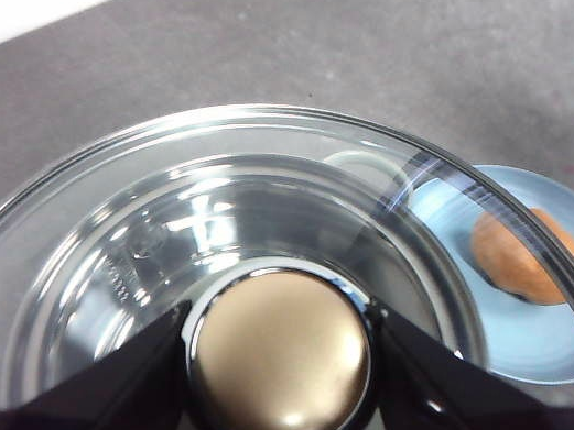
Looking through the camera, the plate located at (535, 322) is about 0.405 metres away.
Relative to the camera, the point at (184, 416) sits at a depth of 0.114 metres.
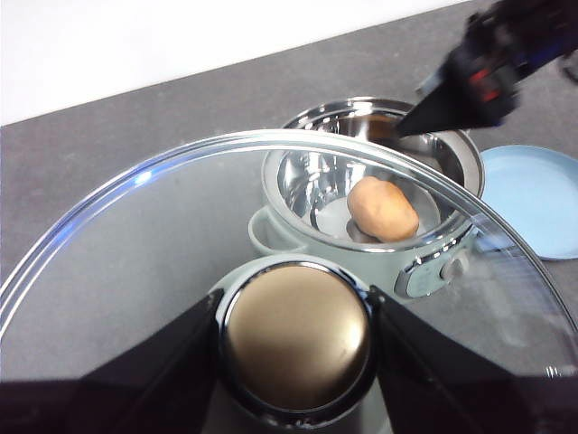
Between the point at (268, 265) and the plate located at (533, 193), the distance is 0.562 metres.
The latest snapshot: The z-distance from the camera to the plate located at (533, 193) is 0.563 metres.
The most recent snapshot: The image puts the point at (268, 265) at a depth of 0.111 metres.
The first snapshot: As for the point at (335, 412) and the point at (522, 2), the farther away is the point at (522, 2).
